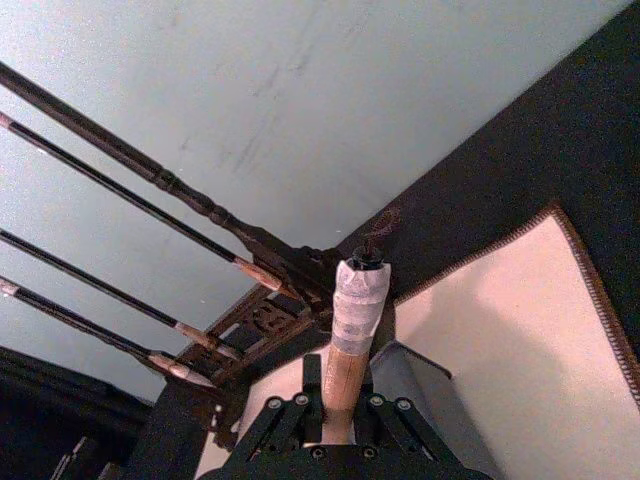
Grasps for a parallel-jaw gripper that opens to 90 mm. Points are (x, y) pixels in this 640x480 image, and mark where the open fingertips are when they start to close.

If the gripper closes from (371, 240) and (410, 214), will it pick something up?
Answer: Yes

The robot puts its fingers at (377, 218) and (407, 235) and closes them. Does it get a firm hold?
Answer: No

